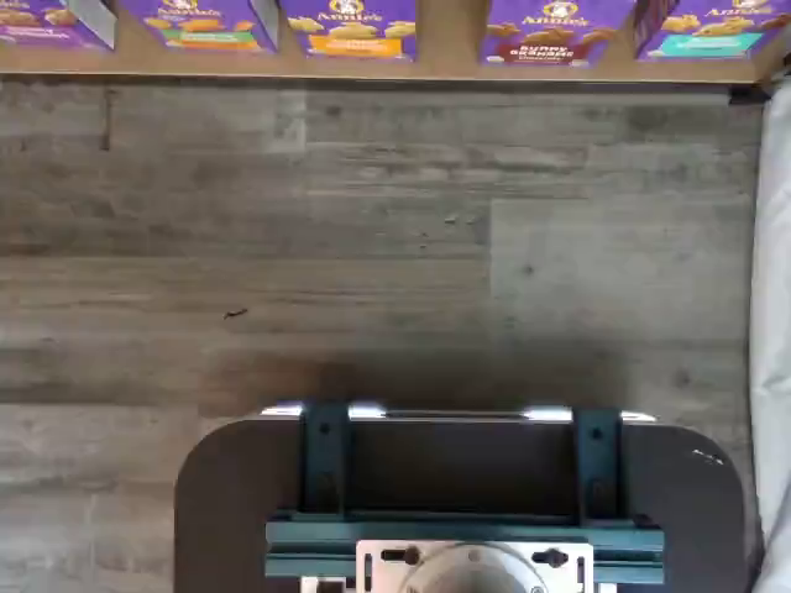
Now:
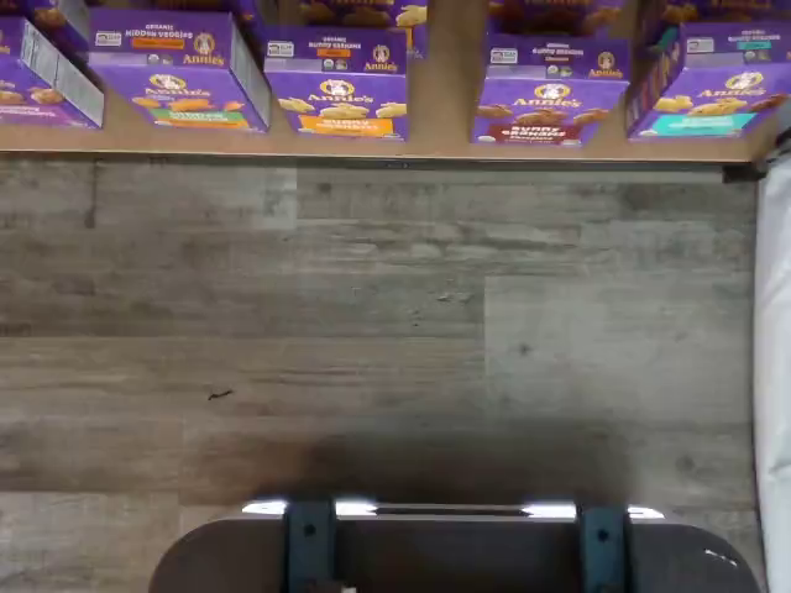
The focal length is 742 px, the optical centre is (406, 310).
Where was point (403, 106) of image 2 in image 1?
[412, 25]
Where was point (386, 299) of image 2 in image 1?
[394, 221]
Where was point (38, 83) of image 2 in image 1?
[52, 3]
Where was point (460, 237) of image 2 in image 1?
[467, 161]
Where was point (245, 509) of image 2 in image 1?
[263, 412]
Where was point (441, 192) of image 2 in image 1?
[449, 114]
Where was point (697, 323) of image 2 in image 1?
[698, 244]
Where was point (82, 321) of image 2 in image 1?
[100, 242]
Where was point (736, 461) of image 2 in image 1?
[730, 377]
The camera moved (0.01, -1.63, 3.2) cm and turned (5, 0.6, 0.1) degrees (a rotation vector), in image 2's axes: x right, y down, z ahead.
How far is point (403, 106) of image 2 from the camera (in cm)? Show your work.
In image 1: (412, 25)
Lens distortion: small
With the camera's turn undone = (412, 25) rotated by (-5, -0.6, -0.1) degrees = (404, 97)
Shift in y = 97 - 106 = -9 px, too small to triangulate
Estimated depth ≈ 79.7 cm
